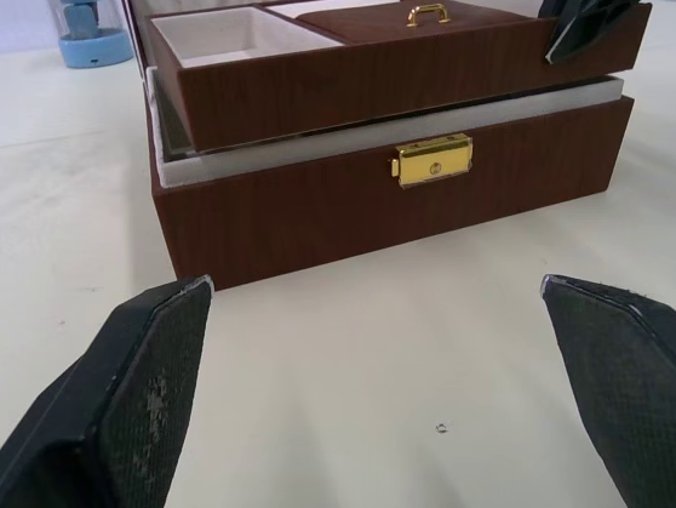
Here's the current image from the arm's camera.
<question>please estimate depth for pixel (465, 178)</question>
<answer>Pixel (465, 178) sits about 21.6 centimetres away.</answer>
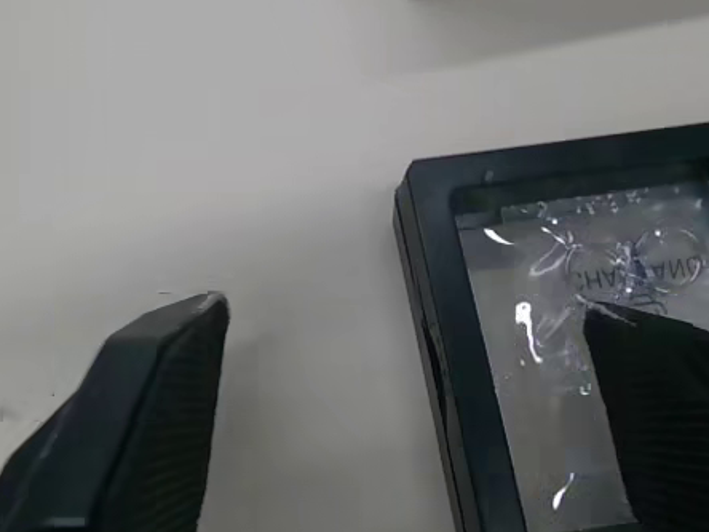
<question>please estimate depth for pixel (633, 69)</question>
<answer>Pixel (633, 69) sits about 13.0 centimetres away.</answer>
